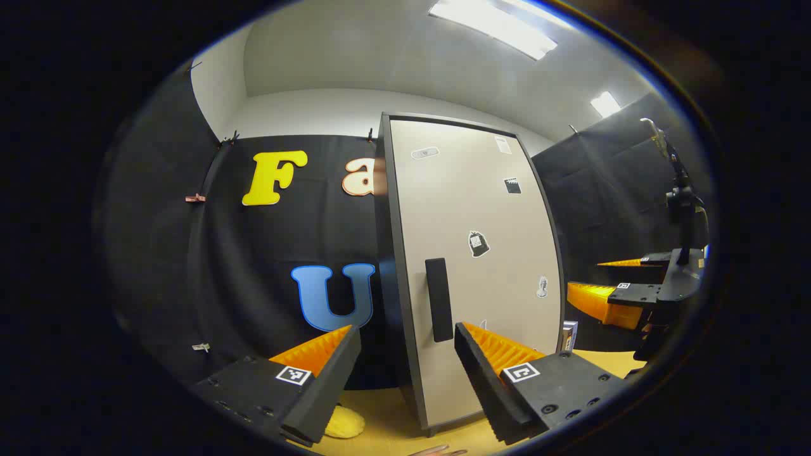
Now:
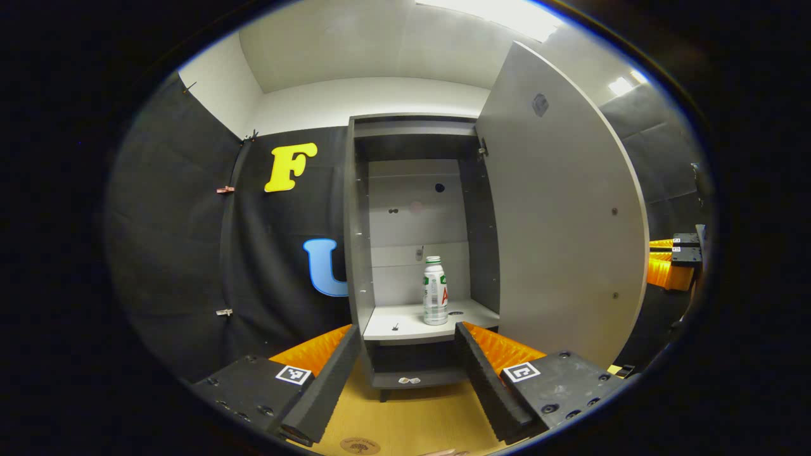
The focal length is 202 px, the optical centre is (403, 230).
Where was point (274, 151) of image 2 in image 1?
[256, 156]
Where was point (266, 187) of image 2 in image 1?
[244, 199]
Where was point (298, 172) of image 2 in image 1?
[284, 184]
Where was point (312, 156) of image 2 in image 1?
[301, 166]
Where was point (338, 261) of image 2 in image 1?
[335, 293]
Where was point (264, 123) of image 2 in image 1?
[247, 126]
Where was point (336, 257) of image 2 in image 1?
[333, 288]
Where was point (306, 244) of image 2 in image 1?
[295, 272]
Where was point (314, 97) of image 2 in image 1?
[304, 104]
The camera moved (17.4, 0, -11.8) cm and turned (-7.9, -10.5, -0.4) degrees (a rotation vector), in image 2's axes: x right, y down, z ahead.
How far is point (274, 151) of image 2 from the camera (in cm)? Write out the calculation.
Match in image 1: (256, 156)
Lens distortion: too large to triangulate
Depth ≈ 91.2 cm
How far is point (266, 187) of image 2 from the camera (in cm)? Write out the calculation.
Match in image 1: (244, 199)
Lens distortion: too large to triangulate
Depth ≈ 87.2 cm
